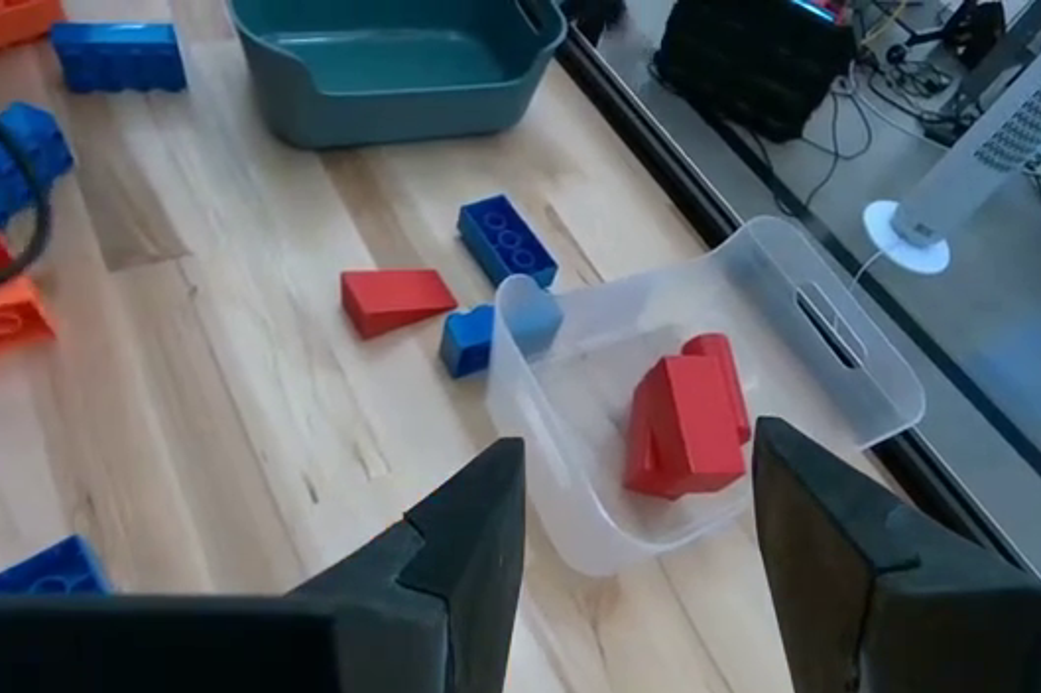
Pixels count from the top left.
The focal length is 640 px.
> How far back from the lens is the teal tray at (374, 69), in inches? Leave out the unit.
18.6
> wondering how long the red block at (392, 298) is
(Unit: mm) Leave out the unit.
62
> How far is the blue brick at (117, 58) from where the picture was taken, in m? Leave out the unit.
0.383
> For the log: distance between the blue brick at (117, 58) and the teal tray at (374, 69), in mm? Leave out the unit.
162
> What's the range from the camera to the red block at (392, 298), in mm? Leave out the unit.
348
